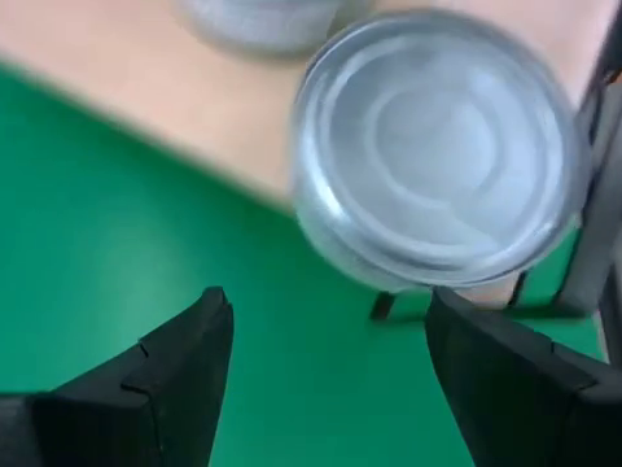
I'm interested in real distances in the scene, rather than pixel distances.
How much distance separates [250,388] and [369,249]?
0.187 meters

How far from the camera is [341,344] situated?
28.4cm

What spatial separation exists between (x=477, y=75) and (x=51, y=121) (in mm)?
287

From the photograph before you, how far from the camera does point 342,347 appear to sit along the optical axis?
0.929ft

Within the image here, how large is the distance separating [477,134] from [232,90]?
0.083 meters

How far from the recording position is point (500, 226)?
12.3 cm

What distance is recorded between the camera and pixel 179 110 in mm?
144

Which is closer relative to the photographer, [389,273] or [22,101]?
[389,273]

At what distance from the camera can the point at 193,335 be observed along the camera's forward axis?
3.02 inches

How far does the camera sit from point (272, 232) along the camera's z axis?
295mm

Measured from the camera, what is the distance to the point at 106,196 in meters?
0.285

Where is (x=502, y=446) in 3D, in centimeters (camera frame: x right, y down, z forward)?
(3.4, 3.8, 7.5)

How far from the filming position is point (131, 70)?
0.145 meters

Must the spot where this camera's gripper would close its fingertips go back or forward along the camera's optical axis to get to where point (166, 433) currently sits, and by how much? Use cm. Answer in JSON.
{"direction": "back", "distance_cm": 4.7}

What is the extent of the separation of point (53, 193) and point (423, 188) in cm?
26.2

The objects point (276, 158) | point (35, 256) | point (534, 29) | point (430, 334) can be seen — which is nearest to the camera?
point (430, 334)

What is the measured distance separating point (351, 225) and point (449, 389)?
0.047 meters

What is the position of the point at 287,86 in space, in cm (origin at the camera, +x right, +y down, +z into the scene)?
(-0.9, -5.3, 15.1)

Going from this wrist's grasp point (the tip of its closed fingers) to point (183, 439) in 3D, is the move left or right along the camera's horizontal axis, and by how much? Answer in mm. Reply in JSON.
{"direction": "left", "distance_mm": 26}

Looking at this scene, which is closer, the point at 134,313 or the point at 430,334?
the point at 430,334

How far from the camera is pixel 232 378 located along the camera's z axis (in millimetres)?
268

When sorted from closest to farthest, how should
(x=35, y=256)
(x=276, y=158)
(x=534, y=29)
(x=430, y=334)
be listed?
(x=430, y=334)
(x=276, y=158)
(x=534, y=29)
(x=35, y=256)

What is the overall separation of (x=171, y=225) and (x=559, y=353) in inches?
10.12

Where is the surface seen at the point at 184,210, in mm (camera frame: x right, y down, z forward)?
(-89, -16, 290)

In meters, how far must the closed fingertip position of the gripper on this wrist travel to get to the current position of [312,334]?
0.179

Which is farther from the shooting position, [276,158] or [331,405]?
[331,405]

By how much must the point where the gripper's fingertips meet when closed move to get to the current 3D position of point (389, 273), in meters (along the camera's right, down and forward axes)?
(0.017, -0.009, 0.008)
